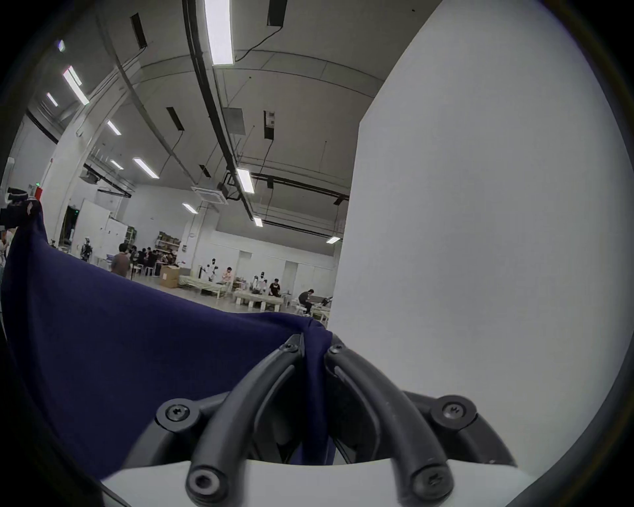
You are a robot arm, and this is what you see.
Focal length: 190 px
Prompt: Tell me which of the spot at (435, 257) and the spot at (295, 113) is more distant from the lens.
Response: The spot at (295, 113) sits farther back.

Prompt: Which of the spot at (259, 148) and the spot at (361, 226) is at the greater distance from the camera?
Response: The more distant is the spot at (259, 148).

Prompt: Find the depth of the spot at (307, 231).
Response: Maybe 8.51 m.

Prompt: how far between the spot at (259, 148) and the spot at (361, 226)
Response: Looks like 5.83 m.

